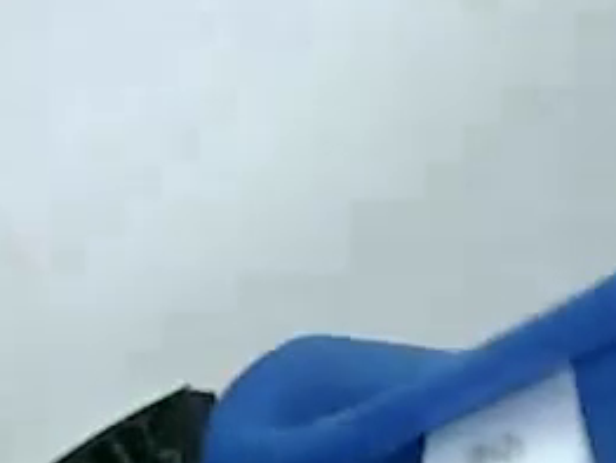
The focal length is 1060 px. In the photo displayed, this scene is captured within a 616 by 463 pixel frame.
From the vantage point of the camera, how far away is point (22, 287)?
38.6cm

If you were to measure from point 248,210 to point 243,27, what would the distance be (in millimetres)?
64

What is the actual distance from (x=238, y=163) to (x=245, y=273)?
3.8 cm

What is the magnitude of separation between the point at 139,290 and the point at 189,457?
24.9 cm

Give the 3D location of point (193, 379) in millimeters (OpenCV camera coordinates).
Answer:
(-38, 50, 353)

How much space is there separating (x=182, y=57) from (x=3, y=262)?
10.2 cm

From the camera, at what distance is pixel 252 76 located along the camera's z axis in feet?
1.186

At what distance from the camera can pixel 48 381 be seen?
14.81 inches

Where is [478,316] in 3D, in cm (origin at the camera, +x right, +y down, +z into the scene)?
(5.1, 2.5, 31.8)

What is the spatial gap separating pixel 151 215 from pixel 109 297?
0.108 feet

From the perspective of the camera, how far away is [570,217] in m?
0.311

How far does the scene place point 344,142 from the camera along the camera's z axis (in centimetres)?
34.4

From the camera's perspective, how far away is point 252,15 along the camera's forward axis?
36.5 cm

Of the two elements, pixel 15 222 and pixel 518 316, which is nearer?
pixel 518 316

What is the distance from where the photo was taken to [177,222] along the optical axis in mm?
364

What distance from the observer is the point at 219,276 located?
0.355m

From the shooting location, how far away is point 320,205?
344 mm

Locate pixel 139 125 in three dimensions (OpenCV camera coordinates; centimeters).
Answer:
(-6.0, -3.7, 37.6)

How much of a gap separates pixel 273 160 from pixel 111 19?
8.8 centimetres
